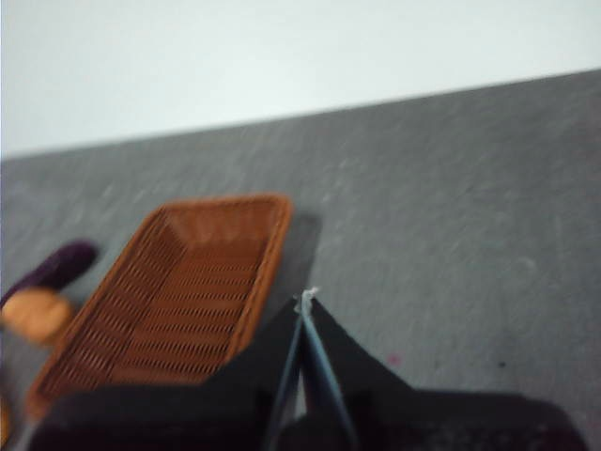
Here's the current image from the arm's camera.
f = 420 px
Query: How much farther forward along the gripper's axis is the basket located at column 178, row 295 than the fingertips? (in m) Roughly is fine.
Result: 0.32
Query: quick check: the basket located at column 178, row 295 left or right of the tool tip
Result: left
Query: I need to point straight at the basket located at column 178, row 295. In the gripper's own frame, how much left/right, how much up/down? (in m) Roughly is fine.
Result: 0.15 left, 0.18 down
